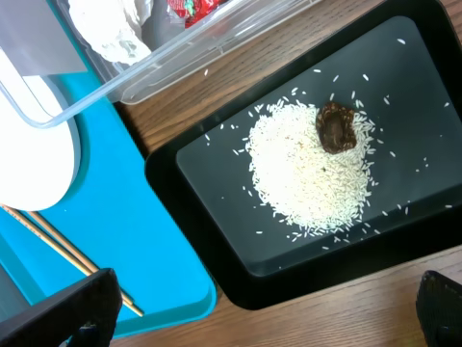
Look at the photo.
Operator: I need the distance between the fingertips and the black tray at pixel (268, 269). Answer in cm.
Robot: 25.7 centimetres
